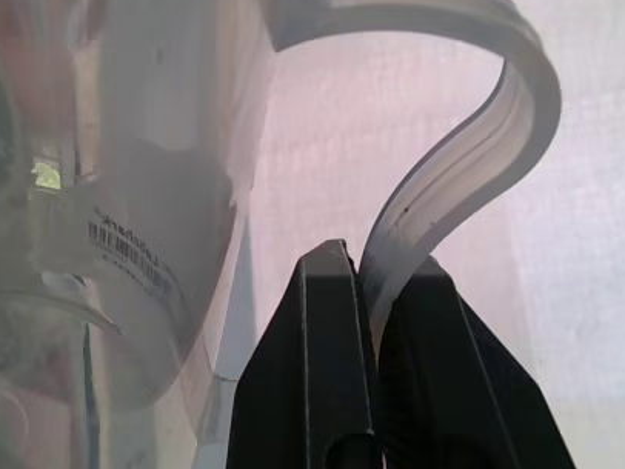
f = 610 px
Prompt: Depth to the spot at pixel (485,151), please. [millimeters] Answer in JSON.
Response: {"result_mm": 75}

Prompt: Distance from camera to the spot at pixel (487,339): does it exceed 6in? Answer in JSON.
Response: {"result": false}

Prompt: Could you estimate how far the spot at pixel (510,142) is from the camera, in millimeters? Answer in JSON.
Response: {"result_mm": 73}

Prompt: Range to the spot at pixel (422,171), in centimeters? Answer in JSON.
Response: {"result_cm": 8.2}

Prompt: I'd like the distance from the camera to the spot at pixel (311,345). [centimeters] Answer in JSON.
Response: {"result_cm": 7.0}

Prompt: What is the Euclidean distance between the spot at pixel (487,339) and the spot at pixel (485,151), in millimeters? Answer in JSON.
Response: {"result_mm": 22}

